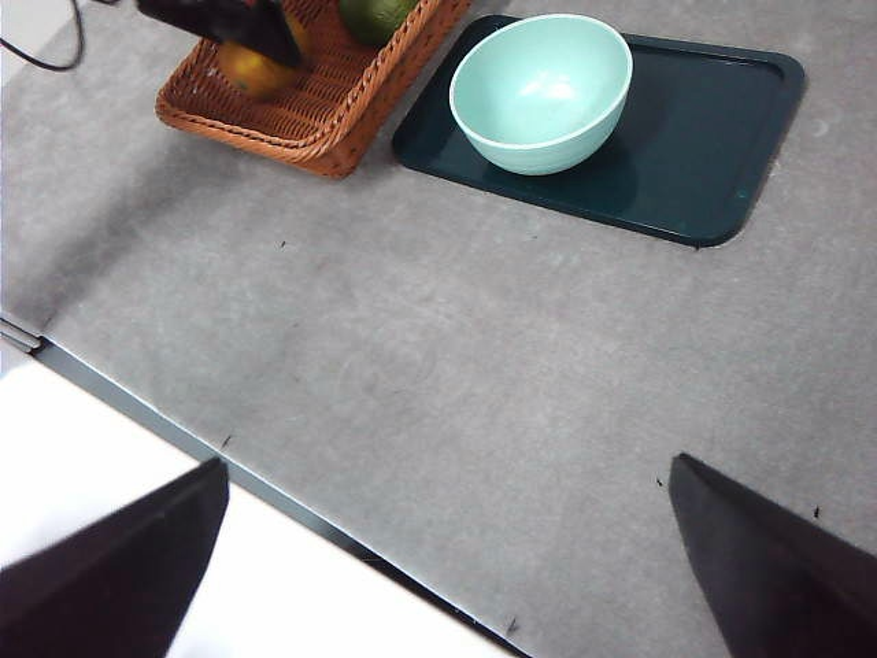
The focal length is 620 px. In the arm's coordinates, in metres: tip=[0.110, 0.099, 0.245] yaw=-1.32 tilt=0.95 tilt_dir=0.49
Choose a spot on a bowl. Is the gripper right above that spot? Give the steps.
Bowl: at (540, 89)
Going straight down, the gripper lands at: (591, 610)
Gap right in the picture ≈ 0.006 m (as if seen from straight overhead; perspective puts the point's pixel left of the landing spot)
Gap up in the picture ≈ 0.350 m
Picture right, in the arm's axes = (cos(yaw), sin(yaw)) = (cos(-1.32), sin(-1.32)) = (0.248, -0.969)
Picture up, in the arm's axes = (-sin(yaw), cos(yaw)) = (0.969, 0.248)
Move = gap right × picture right + gap up × picture up = 0.006 × (0.248, -0.969) + 0.350 × (0.969, 0.248) = (0.341, 0.081) m
Goal = tip + move = (0.110, 0.099) + (0.341, 0.081) = (0.451, 0.180) m
Distance to move = √(0.341² + 0.081²) = 0.350 m
Lined up (within 0.02 m)? 0.350 ≥ 0.02, so no
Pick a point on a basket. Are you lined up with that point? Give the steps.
Basket: at (358, 88)
Going straight down, the gripper lands at: (591, 610)
Gap right in the picture ≈ -0.118 m
Gap up in the picture ≈ 0.338 m
Picture right, in the arm's axes = (cos(yaw), sin(yaw)) = (cos(-1.32), sin(-1.32)) = (0.248, -0.969)
Picture up, in the arm's axes = (-sin(yaw), cos(yaw)) = (0.969, 0.248)
Move = gap right × picture right + gap up × picture up = -0.118 × (0.248, -0.969) + 0.338 × (0.969, 0.248) = (0.298, 0.198) m
Goal = tip + move = (0.110, 0.099) + (0.298, 0.198) = (0.408, 0.297) m
Distance to move = √(0.298² + 0.198²) = 0.358 m
Lined up (within 0.02 m)? 0.358 ≥ 0.02, so no
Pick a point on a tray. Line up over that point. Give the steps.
Tray: at (677, 174)
Going straight down, the gripper lands at: (591, 610)
Gap right in the picture ≈ 0.088 m
Gap up in the picture ≈ 0.261 m
Picture right, in the arm's axes = (cos(yaw), sin(yaw)) = (cos(-1.32), sin(-1.32)) = (0.248, -0.969)
Picture up, in the arm's axes = (-sin(yaw), cos(yaw)) = (0.969, 0.248)
Move = gap right × picture right + gap up × picture up = 0.088 × (0.248, -0.969) + 0.261 × (0.969, 0.248) = (0.275, -0.021) m
Goal = tip + move = (0.110, 0.099) + (0.275, -0.021) = (0.385, 0.078) m
Distance to move = √(0.275² + (-0.021)²) = 0.276 m
Already lined up (within 0.02 m)? 0.276 ≥ 0.02, so no
